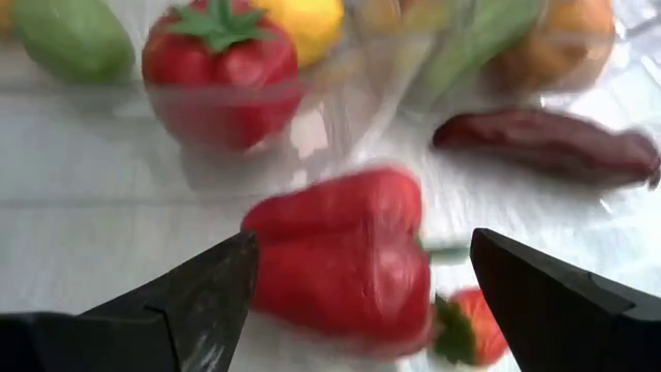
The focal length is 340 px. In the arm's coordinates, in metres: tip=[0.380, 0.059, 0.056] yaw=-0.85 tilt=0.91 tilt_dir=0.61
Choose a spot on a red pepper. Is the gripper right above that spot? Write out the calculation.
Red pepper: pixel (346, 257)
Spot straight below the gripper: (363, 246)
Gap right in the image ≈ -0.005 m
Gap up in the image ≈ -0.004 m
Image right, in the arm's axes = (cos(yaw), sin(yaw)) = (cos(-0.85), sin(-0.85)) = (0.660, -0.751)
Image up, in the arm's axes = (-sin(yaw), cos(yaw)) = (0.751, 0.660)
Move = gap right · image right + gap up · image up = -0.005 · (0.660, -0.751) + (-0.004) · (0.751, 0.660) = (-0.006, 0.001) m
Goal = tip + move = (0.380, 0.059) + (-0.006, 0.001) = (0.374, 0.060) m
Distance to move = √((-0.006)² + 0.001²) = 0.006 m
Lined up (within 0.02 m)? 0.006 < 0.02, so yes
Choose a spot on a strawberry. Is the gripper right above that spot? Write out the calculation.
Strawberry: pixel (470, 326)
Spot straight below the gripper: (363, 246)
Gap right in the image ≈ 0.054 m
Gap up in the image ≈ -0.018 m
Image right, in the arm's axes = (cos(yaw), sin(yaw)) = (cos(-0.85), sin(-0.85)) = (0.660, -0.751)
Image up, in the arm's axes = (-sin(yaw), cos(yaw)) = (0.751, 0.660)
Move = gap right · image right + gap up · image up = 0.054 · (0.660, -0.751) + (-0.018) · (0.751, 0.660) = (0.022, -0.052) m
Goal = tip + move = (0.380, 0.059) + (0.022, -0.052) = (0.402, 0.007) m
Distance to move = √(0.022² + (-0.052)²) = 0.056 m
Lined up (within 0.02 m)? 0.056 ≥ 0.02, so no
